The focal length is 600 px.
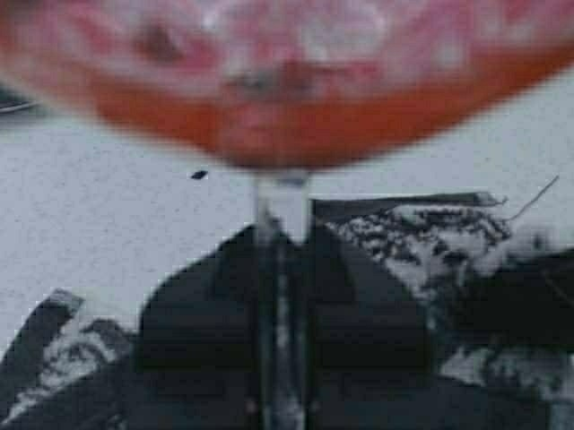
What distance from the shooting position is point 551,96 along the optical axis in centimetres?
40.8

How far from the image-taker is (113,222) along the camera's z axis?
0.953 ft

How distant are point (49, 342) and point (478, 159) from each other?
9.56 inches

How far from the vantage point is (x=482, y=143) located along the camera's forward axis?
35.4 cm

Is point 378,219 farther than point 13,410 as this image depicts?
Yes

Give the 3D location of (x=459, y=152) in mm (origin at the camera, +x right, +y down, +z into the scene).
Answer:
(97, -44, 345)

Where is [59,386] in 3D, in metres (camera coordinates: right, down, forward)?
(-0.083, 0.056, 0.212)

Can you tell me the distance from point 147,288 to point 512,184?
0.647 ft

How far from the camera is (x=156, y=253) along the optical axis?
0.272 meters

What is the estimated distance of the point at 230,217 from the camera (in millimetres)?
294

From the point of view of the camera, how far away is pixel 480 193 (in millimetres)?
311

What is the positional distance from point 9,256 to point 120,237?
0.050 m

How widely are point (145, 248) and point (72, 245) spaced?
3.5cm

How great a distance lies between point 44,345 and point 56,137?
0.570ft

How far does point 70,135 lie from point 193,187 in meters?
0.102

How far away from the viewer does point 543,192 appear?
1.025ft

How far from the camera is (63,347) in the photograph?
0.743 feet

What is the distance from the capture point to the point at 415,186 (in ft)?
1.036

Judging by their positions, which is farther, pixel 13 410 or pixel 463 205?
pixel 463 205

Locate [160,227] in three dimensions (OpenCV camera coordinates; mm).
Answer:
(-63, -1, 287)
